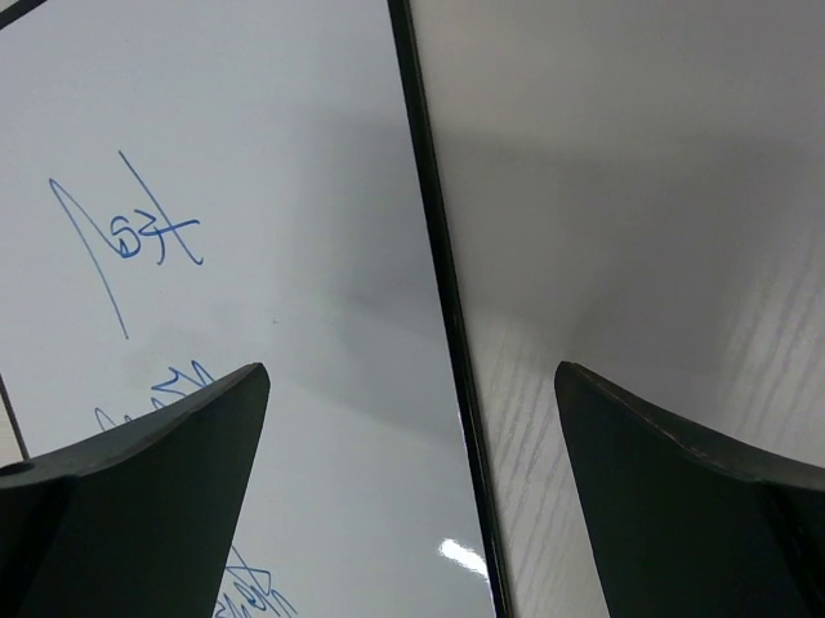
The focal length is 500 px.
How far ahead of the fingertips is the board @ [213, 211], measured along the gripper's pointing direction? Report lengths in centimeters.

8.0

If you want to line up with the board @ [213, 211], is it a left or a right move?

left

